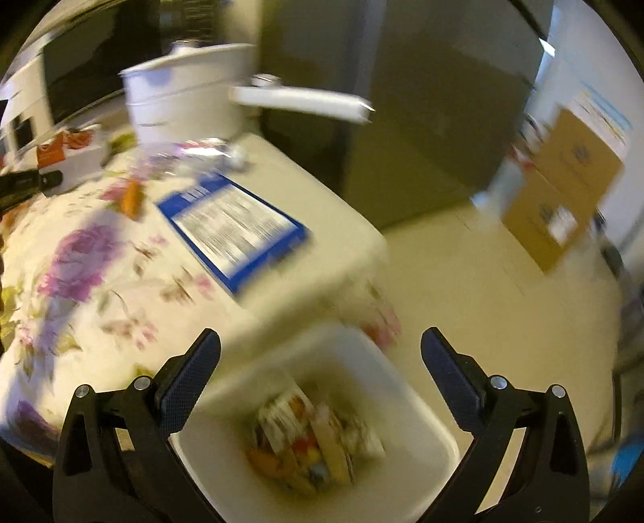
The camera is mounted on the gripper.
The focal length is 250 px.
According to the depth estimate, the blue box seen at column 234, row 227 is 8 inches from the camera.
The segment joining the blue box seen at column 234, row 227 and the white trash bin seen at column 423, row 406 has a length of 10 inches.
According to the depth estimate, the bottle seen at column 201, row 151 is 10 inches from the camera.
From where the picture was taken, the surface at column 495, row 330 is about 21 inches away.
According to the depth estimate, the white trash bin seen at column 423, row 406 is 8 inches from the camera.
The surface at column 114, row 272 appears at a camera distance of 8 inches.
